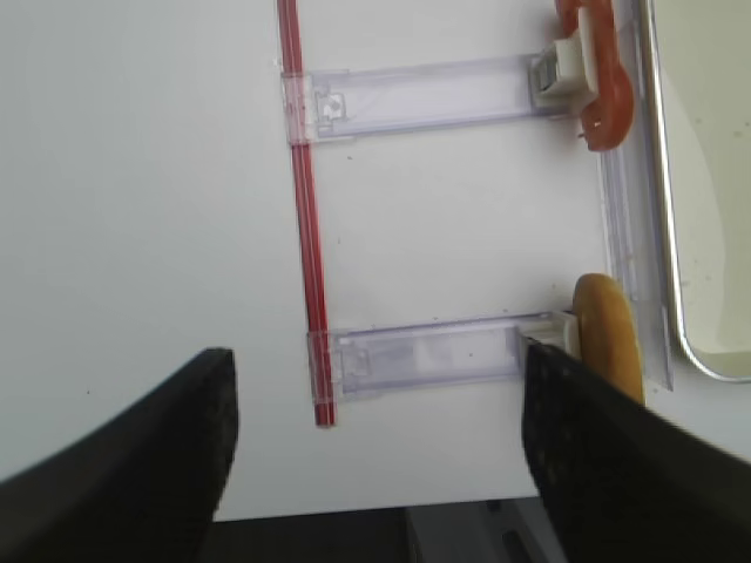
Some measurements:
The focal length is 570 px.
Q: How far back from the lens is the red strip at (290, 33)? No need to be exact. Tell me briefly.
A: About 0.31m.
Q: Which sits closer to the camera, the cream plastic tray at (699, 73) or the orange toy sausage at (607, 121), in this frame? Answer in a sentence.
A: That would be the orange toy sausage.
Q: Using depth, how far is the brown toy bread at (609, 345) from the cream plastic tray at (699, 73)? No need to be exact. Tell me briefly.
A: ~0.18m
